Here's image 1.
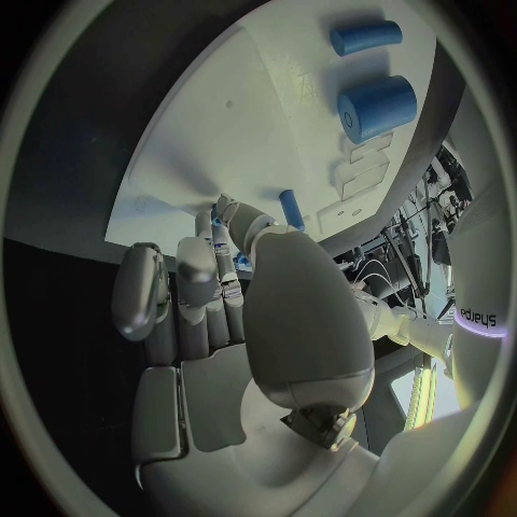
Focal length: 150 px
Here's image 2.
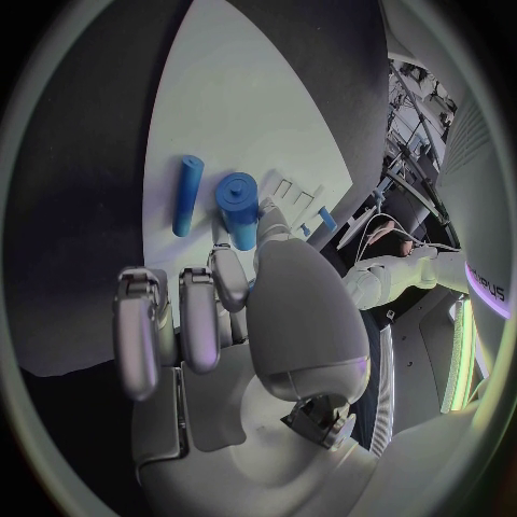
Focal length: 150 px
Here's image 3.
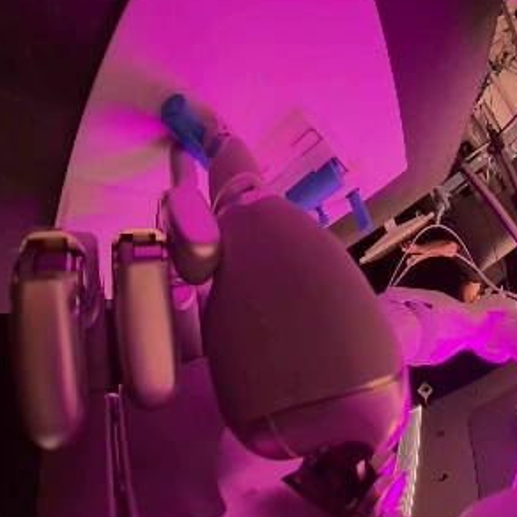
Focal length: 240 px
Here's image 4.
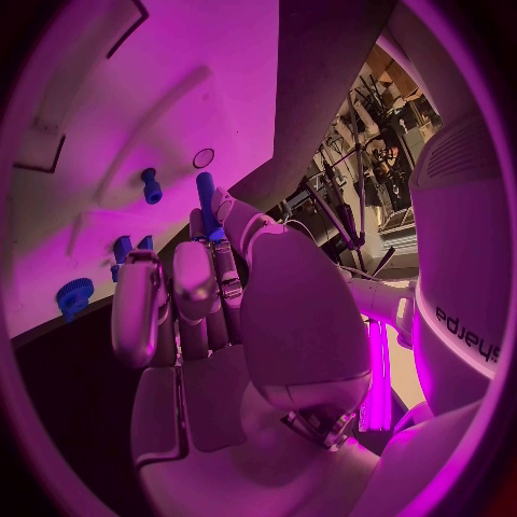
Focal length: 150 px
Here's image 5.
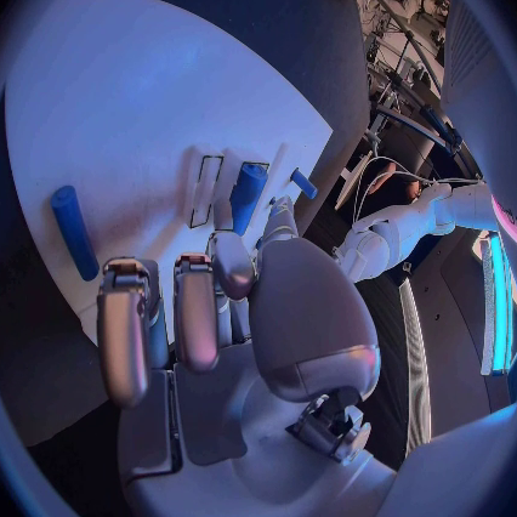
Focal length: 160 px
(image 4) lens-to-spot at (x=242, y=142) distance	13.8 centimetres.
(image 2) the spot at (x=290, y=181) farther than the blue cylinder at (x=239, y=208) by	3.8 centimetres.
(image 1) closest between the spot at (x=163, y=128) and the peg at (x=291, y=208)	The spot at (x=163, y=128).
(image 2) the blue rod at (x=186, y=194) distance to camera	8.3 centimetres.
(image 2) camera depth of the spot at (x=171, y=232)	11.5 centimetres.
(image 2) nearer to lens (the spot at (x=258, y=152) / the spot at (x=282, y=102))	The spot at (x=282, y=102).
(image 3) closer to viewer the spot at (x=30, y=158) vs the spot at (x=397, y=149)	The spot at (x=30, y=158).
